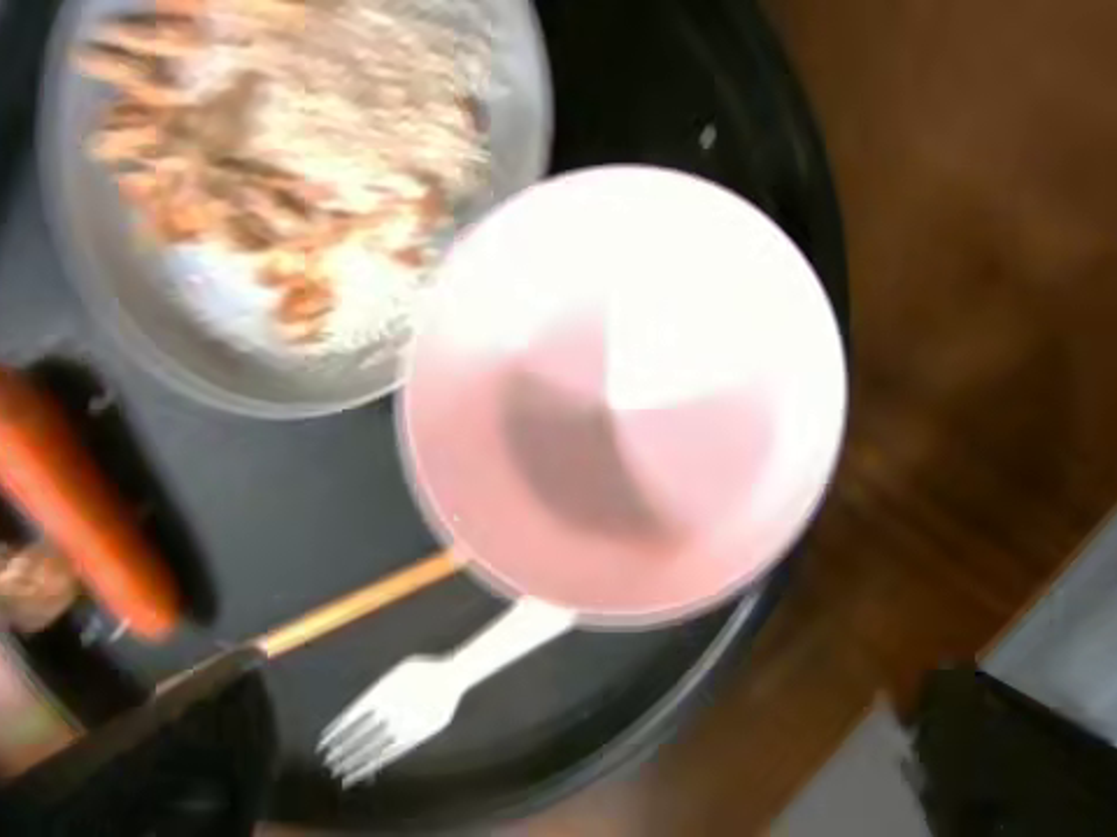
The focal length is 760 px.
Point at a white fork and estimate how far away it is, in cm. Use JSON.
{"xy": [431, 696], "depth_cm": 26.9}
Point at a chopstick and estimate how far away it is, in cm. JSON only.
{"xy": [347, 612], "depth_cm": 28.0}
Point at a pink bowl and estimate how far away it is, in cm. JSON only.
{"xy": [627, 396], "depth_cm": 24.4}
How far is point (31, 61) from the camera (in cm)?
29.1
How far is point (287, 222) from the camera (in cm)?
25.2
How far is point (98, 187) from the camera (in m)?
0.279
